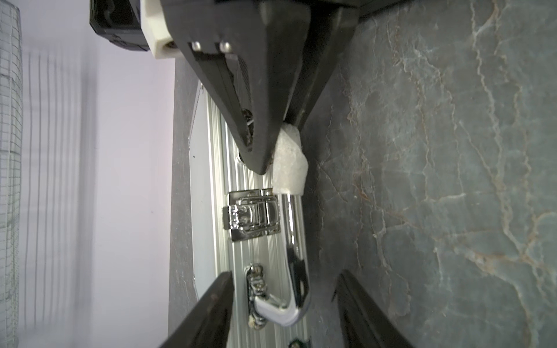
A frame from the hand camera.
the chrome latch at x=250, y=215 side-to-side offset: 1.8 centimeters left
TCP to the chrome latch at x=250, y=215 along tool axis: 2.7 centimeters
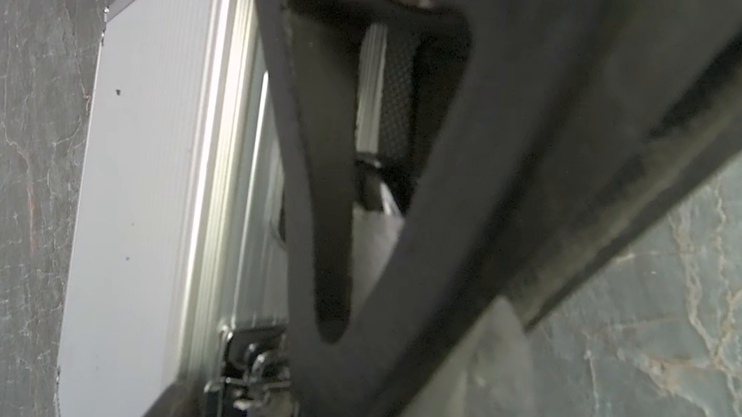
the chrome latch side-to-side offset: 1.4 centimeters left
